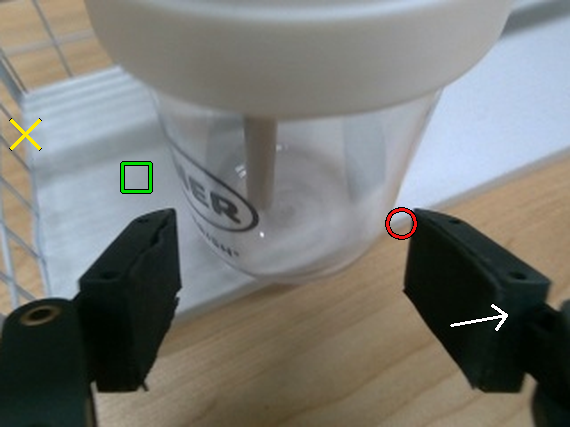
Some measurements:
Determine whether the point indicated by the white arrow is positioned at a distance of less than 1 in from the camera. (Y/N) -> N
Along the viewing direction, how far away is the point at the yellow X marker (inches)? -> 7.1
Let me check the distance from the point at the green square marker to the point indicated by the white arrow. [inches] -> 5.6
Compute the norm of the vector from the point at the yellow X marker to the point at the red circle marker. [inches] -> 7.1
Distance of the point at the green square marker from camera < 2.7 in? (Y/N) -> N
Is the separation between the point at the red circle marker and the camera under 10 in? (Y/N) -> Y
